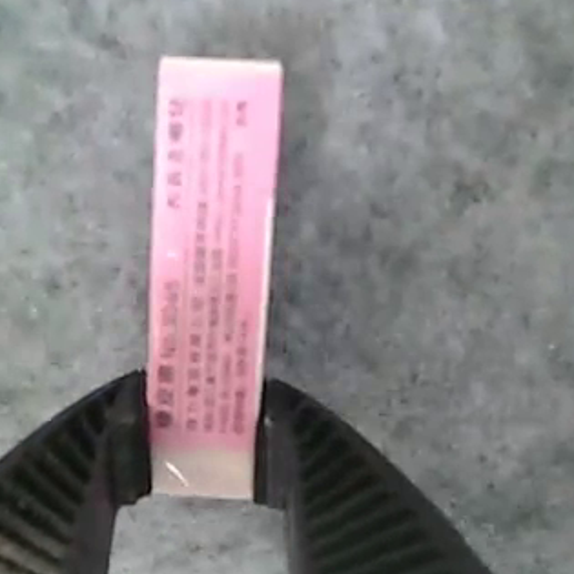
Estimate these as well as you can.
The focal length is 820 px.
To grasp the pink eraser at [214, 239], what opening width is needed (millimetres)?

17mm

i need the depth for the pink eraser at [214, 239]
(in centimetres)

11.1cm

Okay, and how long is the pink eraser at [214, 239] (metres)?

0.062m

